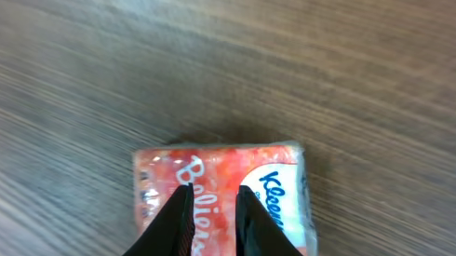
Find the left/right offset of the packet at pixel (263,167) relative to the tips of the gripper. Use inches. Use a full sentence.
Seen from the wrist camera, the packet at pixel (263,167) is offset from the fingertips by 0.8 inches right.

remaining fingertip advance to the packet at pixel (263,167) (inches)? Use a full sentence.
Measured along the approach axis, the fingertips are short of the packet at pixel (263,167) by 0.9 inches.

